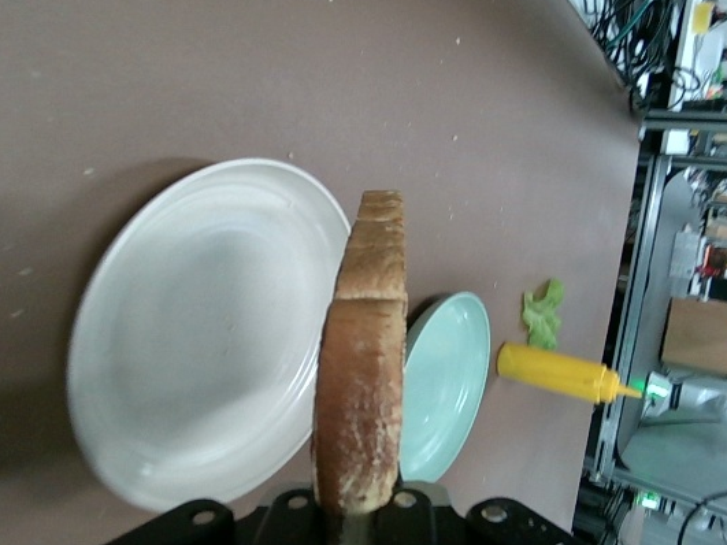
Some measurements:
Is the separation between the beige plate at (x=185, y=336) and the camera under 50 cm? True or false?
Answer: True
